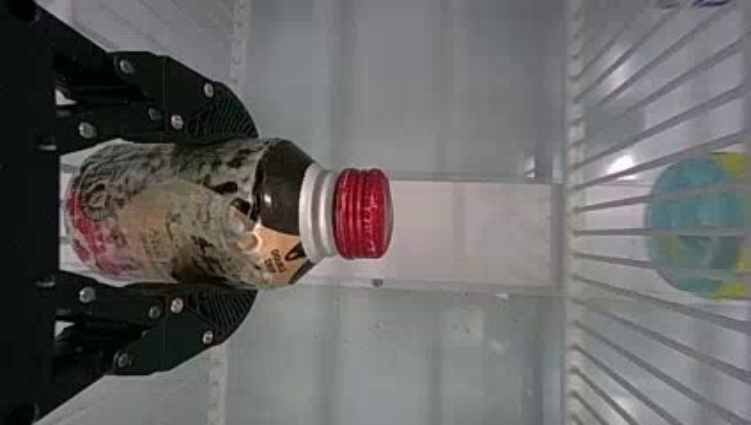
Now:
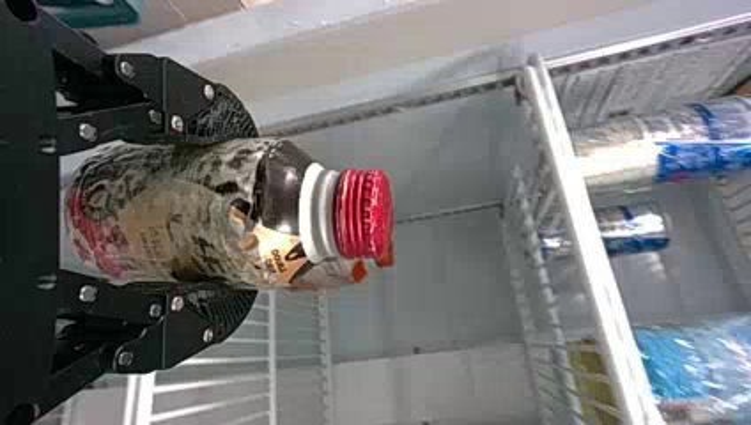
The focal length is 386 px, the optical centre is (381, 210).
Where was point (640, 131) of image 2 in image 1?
out of view
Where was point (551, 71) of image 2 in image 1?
out of view
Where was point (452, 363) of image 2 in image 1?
[436, 201]
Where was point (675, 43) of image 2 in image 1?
out of view
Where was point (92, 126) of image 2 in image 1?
on the gripper
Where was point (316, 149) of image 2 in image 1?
out of view
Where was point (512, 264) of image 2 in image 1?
[572, 54]
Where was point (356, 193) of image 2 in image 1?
moved
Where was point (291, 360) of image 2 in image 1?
hidden
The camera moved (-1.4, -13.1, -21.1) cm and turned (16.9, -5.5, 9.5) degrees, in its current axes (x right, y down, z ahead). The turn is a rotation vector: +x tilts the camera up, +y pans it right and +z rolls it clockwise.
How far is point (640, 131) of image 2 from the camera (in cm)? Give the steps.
In image 1: out of view, so can't triangulate
Estimated depth ≈ 25.3 cm
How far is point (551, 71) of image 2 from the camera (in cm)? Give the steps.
In image 1: out of view, so can't triangulate
Estimated depth ≈ 29.3 cm
